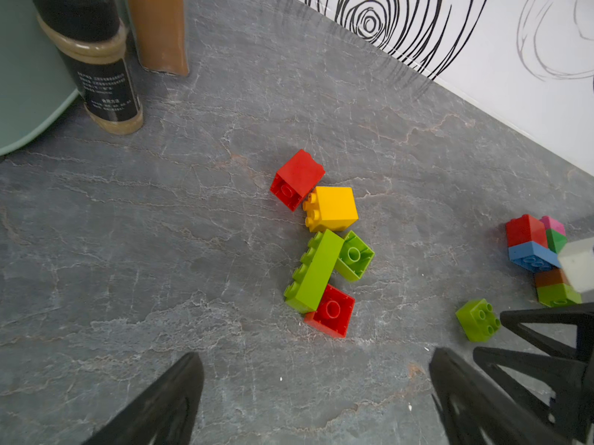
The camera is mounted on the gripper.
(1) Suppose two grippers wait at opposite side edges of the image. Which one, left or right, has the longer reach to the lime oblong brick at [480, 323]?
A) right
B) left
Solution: B)
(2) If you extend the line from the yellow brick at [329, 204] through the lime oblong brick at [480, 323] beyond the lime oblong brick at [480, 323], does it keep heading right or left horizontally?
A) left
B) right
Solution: B)
